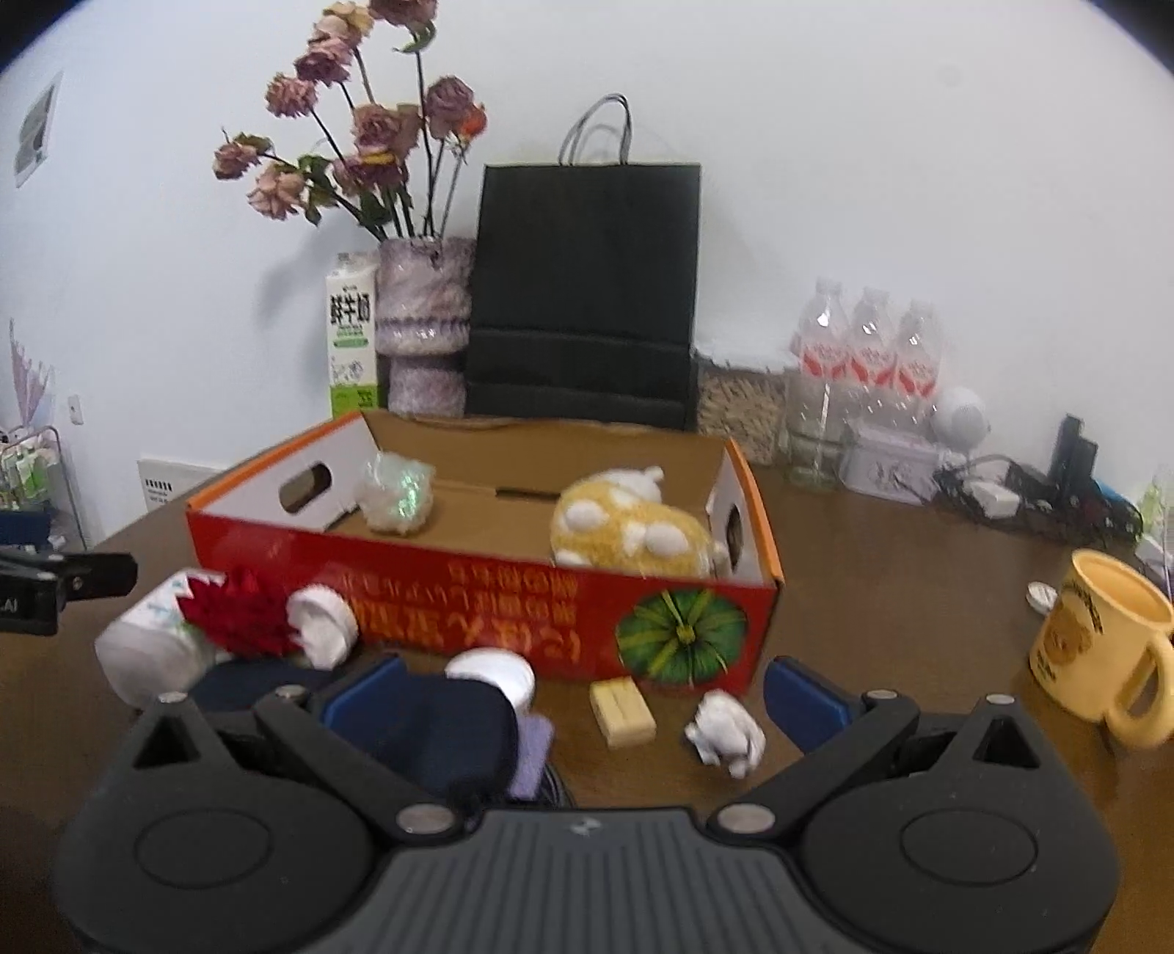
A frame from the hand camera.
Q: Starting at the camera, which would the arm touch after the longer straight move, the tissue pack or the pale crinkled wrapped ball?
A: The pale crinkled wrapped ball.
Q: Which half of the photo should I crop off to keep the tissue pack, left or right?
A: Right.
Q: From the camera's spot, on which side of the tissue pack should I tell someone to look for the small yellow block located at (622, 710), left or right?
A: Right.
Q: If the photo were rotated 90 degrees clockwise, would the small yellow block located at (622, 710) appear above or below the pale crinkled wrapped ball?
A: Below.
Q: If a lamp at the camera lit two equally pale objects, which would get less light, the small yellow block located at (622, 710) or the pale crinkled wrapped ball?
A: The pale crinkled wrapped ball.
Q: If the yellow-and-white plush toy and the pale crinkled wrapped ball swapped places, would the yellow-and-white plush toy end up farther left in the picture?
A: Yes.
